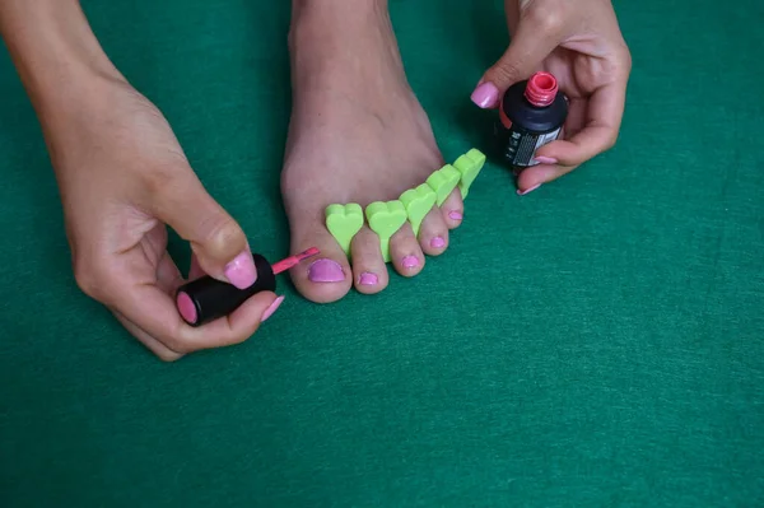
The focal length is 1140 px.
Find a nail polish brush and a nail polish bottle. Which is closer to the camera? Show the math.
Nail polish brush: pixel (227, 294), depth ≈ 49.0 cm
Nail polish bottle: pixel (530, 119), depth ≈ 56.4 cm
Depths: 49.0 < 56.4
Answer: nail polish brush
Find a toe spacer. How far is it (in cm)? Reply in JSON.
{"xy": [386, 222], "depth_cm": 55.9}
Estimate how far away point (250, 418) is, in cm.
53.2
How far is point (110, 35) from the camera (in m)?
0.664
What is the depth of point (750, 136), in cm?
64.6
